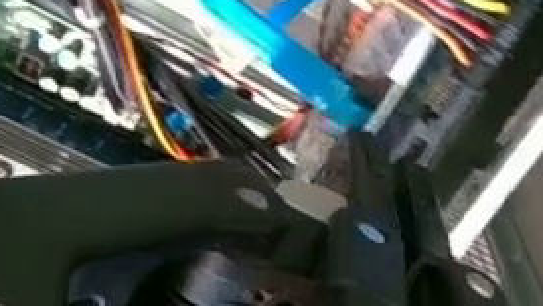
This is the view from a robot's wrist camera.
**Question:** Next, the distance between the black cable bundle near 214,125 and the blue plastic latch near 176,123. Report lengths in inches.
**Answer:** approx. 1.0 inches

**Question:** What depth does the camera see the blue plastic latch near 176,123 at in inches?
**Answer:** approx. 12.1 inches

